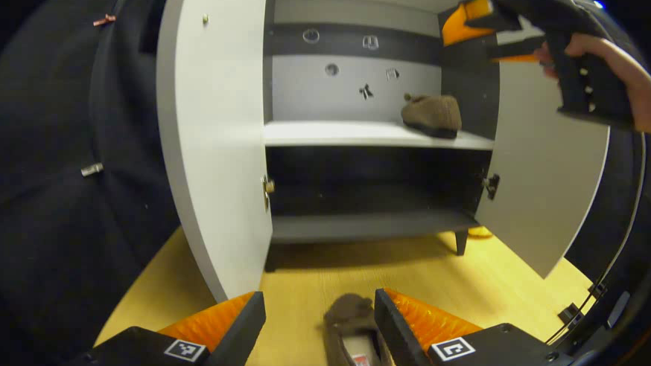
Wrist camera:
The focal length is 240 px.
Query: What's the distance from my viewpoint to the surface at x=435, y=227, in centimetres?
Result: 45.3
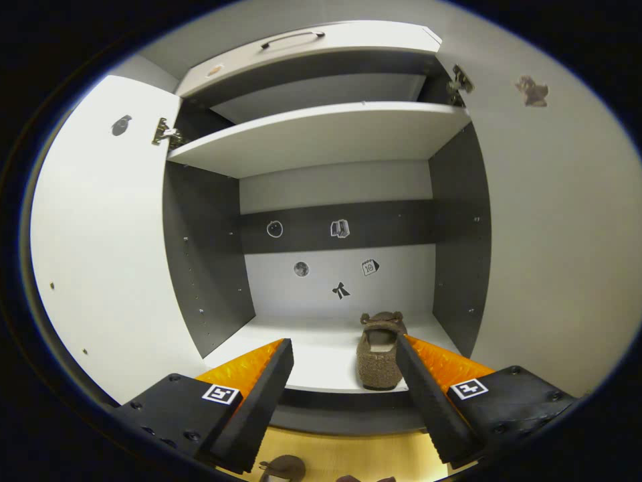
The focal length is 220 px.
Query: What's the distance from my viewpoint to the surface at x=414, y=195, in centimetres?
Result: 48.5
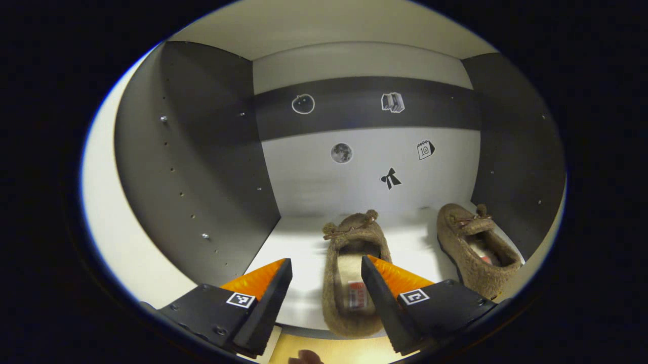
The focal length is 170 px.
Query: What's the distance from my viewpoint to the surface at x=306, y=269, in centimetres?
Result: 21.7
